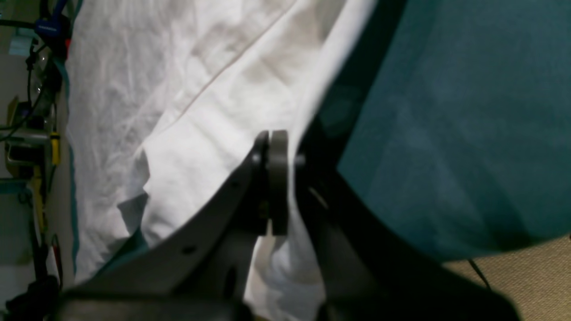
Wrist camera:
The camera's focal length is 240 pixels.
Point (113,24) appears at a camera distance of 28.9 centimeters.
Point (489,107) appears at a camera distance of 7.8 centimeters.
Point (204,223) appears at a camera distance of 6.6 centimeters.
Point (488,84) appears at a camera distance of 7.8 centimeters.
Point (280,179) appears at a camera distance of 9.1 centimeters.
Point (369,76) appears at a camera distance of 9.6 centimeters.
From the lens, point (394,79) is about 9.6 centimeters away.
